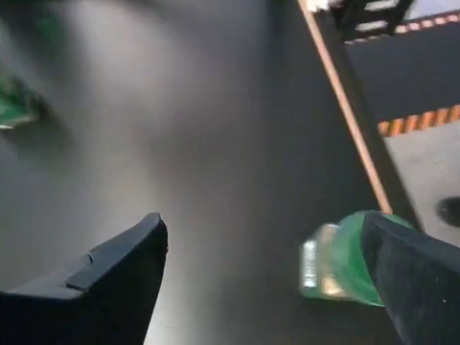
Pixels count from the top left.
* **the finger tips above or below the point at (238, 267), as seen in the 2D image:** above
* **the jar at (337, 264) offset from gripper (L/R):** right: 3.4 cm
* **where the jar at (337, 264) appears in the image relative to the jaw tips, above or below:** below
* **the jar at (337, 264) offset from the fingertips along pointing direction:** 1.7 cm
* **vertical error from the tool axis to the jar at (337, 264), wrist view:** down: 2.6 cm
